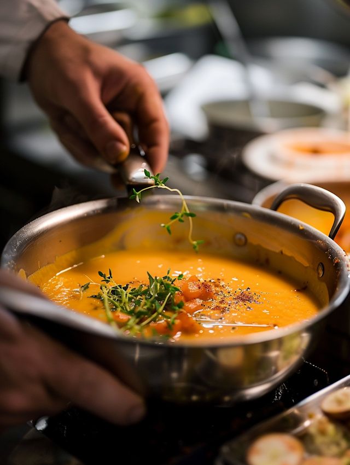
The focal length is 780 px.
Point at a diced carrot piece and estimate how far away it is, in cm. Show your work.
Location: (197, 290)
Endpoints: (181, 289), (213, 292)
Apparent size = sqrt((213 - 181)^2 + (292 - 289)^2) = 32 px
Actual size ≈ 2.5 cm
Depth = focal length * actual size / apparent size = 780 * 2.5 / 32 = 60.9 cm
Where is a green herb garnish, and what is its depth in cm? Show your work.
Location: (140, 302)
Endpoints: (81, 288), (183, 303)
Apparent size = sqrt((183 - 81)^2 + (303 - 288)^2) = 103 px
Actual size ≈ 7.5 cm
Depth = focal length * actual size / apparent size = 780 * 7.5 / 103 = 56.8 cm
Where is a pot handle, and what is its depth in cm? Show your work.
Location: (314, 202)
Endpoints: (283, 190), (344, 213)
Apparent size = sqrt((344 - 283)^2 + (213 - 190)^2) = 65 px
Actual size ≈ 5.1 cm
Depth = focal length * actual size / apparent size = 780 * 5.1 / 65 = 61.2 cm
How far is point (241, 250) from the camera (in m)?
0.674
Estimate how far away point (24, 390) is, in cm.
46.7
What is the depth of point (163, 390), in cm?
48.4
